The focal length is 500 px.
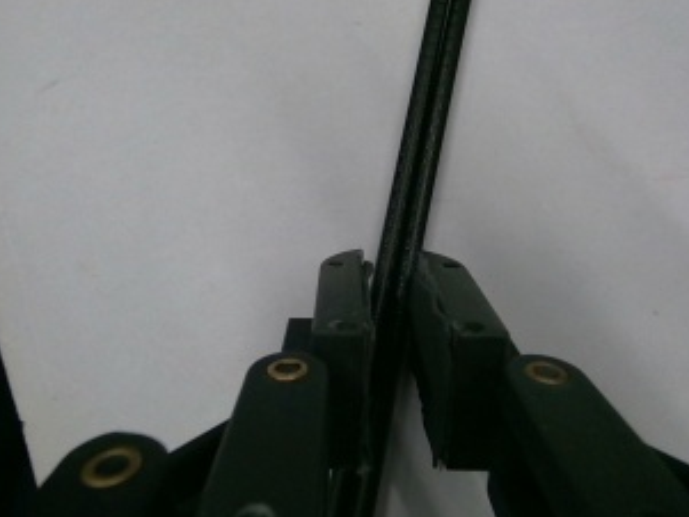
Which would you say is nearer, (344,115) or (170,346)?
(170,346)

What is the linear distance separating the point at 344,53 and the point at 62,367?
10.7 cm

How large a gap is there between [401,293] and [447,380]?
0.086 feet

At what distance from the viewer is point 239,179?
0.413 feet

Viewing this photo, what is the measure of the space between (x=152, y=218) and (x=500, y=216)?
85 millimetres

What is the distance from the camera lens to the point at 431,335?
7.7 cm

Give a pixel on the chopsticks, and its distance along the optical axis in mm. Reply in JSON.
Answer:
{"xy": [426, 126], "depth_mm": 128}

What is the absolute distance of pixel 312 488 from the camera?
0.157 feet

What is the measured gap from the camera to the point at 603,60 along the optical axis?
0.136m

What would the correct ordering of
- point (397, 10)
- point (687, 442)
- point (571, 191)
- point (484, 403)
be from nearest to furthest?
point (484, 403), point (687, 442), point (571, 191), point (397, 10)

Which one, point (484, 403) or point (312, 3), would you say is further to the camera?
point (312, 3)

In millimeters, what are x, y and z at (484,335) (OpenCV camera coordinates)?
(19, 11, 70)

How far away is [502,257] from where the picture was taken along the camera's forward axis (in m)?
0.117

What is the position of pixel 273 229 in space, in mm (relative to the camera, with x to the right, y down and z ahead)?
(-17, -7, 121)

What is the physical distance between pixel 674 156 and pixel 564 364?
3.43 inches

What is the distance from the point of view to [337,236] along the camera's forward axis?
0.119m

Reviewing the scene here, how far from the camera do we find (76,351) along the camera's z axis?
11.1cm

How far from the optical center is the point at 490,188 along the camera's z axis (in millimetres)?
123
